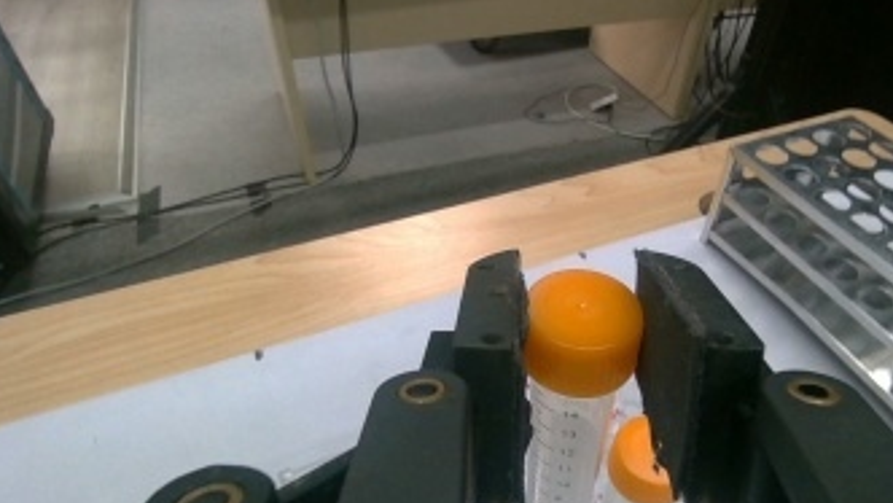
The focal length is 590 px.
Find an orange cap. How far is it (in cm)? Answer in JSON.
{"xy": [585, 337], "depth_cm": 9.7}
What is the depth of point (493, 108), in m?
1.940
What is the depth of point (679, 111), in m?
1.892
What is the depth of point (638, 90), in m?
2.072
